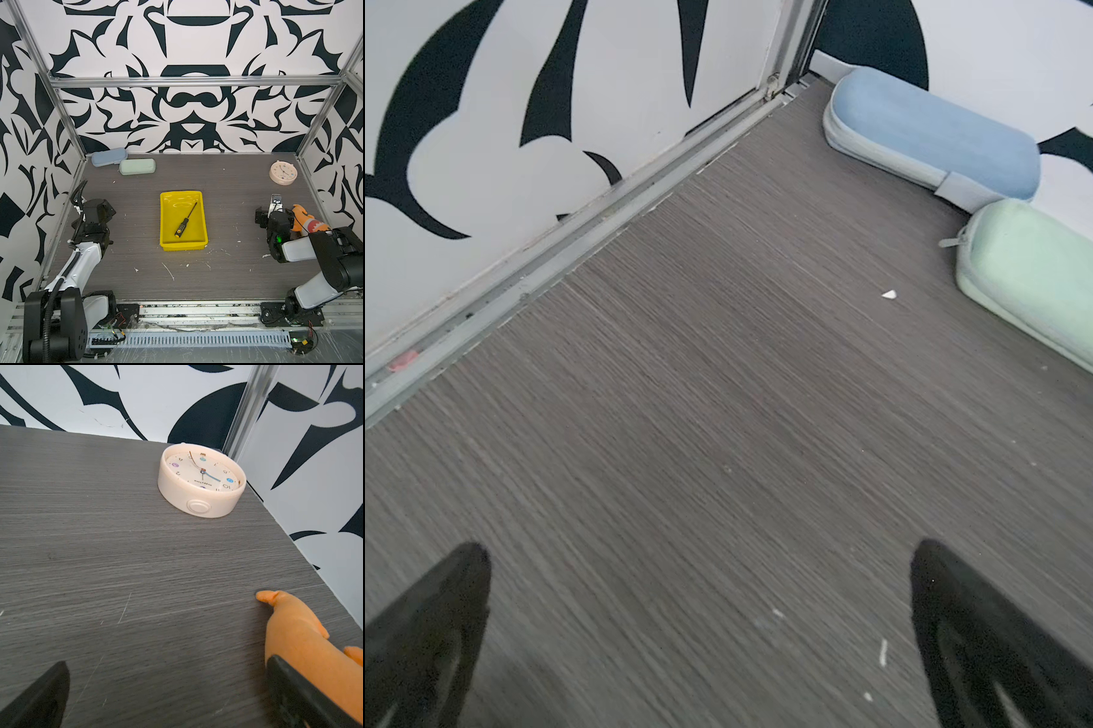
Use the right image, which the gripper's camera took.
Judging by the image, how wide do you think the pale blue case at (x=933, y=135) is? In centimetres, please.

roughly 7.4 cm

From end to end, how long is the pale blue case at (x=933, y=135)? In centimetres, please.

roughly 17.3 cm

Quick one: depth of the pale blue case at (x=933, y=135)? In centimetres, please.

roughly 35.1 cm

